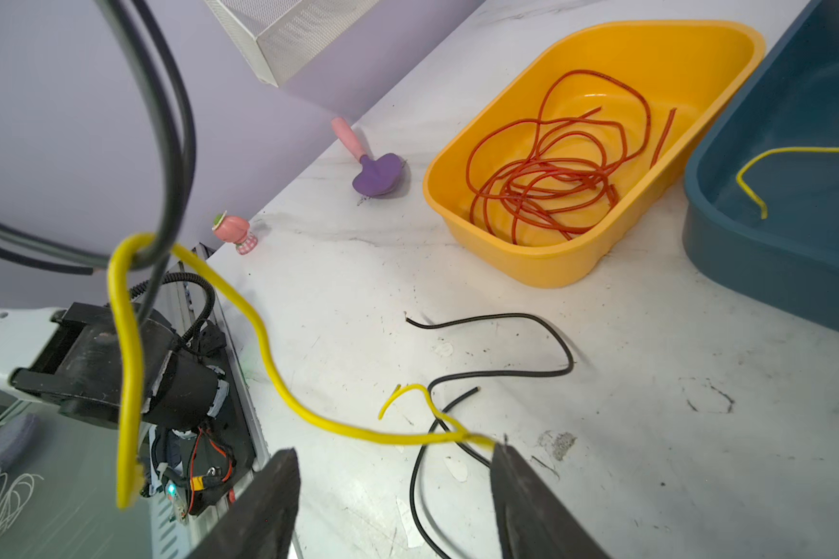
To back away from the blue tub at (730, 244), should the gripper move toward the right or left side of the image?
left
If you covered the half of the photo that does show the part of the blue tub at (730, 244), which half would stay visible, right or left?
left
